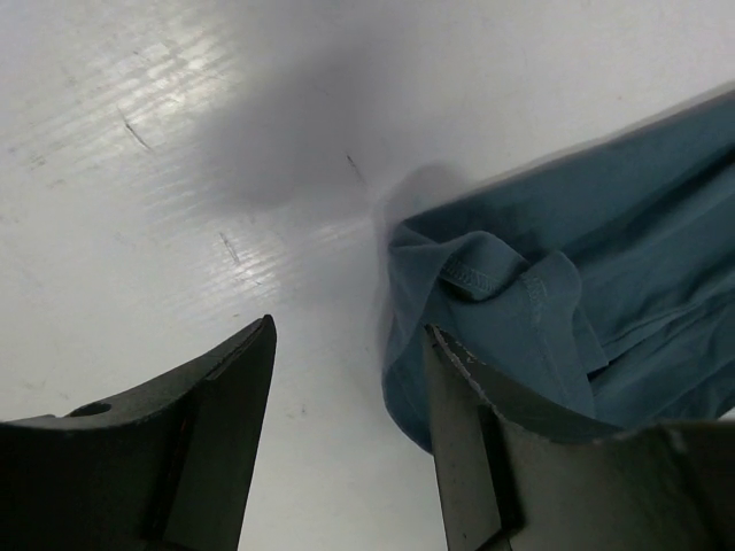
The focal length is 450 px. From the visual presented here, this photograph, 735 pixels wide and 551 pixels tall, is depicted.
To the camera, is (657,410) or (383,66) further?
(657,410)

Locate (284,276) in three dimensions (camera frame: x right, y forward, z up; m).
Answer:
(-0.038, 0.208, 0.001)

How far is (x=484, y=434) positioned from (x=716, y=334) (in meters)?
0.26

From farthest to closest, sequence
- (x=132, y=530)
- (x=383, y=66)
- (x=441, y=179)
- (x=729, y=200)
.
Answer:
(x=729, y=200) → (x=441, y=179) → (x=383, y=66) → (x=132, y=530)

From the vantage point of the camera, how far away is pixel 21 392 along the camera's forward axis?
0.678 ft

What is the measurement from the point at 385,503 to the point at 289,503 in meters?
0.06

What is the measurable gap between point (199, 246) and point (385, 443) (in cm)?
16.1

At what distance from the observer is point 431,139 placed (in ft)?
0.63

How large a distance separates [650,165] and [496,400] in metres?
0.18

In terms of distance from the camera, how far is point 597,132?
20.8cm

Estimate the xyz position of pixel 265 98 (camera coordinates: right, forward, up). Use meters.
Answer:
(-0.039, 0.173, 0.070)

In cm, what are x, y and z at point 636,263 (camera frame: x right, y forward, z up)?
(14.0, 23.1, 0.8)

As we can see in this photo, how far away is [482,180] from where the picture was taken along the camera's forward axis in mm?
207

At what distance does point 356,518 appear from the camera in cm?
29.7

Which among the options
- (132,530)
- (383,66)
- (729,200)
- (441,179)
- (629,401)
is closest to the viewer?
(132,530)

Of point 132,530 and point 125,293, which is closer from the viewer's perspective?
point 132,530

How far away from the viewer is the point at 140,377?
21.6cm

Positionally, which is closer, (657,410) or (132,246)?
(132,246)

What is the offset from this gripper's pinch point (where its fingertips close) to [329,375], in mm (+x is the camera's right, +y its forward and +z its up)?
(-14, 90, -34)

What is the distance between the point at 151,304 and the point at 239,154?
0.260 ft

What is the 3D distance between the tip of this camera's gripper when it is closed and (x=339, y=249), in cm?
6.6

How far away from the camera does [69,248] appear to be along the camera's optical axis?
7.20 inches

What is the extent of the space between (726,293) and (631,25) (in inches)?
6.31

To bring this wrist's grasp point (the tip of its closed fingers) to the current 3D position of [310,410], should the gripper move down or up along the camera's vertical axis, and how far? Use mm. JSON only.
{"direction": "down", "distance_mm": 55}

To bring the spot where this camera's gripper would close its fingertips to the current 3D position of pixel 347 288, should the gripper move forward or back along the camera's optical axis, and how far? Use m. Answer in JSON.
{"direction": "forward", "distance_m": 0.068}

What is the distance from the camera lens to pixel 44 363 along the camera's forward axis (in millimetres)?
203

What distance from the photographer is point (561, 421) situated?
0.233 feet
